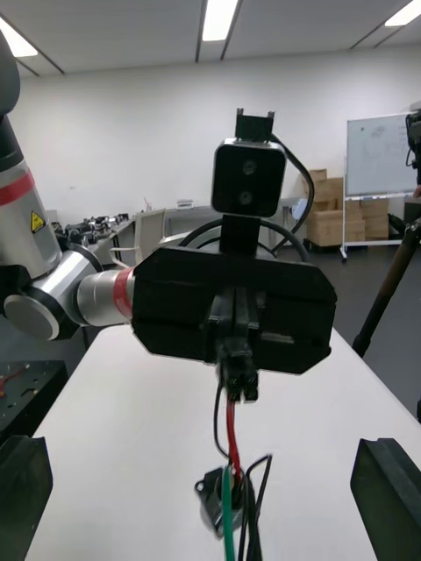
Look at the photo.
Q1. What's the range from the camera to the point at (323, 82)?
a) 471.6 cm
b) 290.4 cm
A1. a

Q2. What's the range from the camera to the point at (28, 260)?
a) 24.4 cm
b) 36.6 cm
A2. b

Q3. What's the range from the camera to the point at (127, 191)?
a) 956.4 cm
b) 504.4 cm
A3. b

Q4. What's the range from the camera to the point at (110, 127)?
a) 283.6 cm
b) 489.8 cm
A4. b

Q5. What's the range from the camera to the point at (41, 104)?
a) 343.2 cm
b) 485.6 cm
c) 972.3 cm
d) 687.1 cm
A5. b

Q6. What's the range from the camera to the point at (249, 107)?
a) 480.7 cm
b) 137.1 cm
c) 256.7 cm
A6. a

